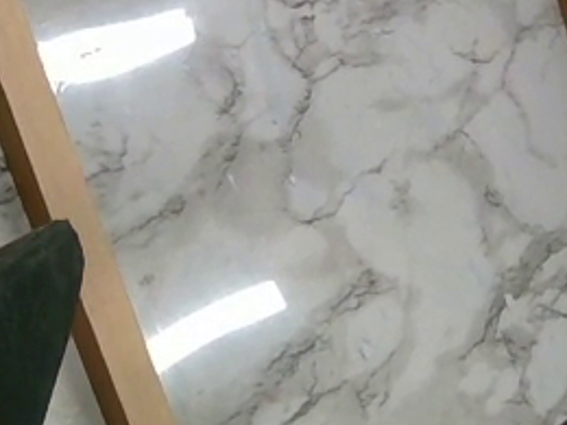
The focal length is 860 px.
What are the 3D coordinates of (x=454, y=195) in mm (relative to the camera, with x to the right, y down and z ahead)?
(82, -8, 401)

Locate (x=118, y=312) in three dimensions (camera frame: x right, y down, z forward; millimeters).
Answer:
(-52, 32, 284)

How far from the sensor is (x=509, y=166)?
42.5cm

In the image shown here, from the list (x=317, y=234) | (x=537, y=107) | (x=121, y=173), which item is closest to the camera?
(x=121, y=173)

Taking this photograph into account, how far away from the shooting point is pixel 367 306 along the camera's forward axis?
0.37m

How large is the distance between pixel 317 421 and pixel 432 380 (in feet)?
0.21

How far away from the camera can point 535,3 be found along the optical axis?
446mm

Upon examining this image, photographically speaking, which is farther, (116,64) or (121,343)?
(116,64)

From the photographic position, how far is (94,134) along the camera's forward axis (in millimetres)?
302

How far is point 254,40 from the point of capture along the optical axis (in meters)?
0.34

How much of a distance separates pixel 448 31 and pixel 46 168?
0.22m

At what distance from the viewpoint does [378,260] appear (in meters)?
0.37

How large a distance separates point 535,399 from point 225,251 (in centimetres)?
19.2

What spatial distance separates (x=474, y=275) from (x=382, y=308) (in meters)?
0.06

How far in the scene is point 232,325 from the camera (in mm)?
329

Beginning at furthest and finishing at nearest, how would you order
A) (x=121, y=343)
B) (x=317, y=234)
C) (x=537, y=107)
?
(x=537, y=107) > (x=317, y=234) > (x=121, y=343)

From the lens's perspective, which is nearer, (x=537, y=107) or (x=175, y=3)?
(x=175, y=3)

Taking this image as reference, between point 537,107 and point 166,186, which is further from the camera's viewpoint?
point 537,107

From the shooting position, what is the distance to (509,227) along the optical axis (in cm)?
42.1

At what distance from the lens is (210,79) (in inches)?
12.98

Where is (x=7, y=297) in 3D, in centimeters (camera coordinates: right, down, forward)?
(-3.8, 1.2, 12.3)

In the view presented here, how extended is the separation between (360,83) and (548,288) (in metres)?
0.15

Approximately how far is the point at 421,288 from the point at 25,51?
201 millimetres
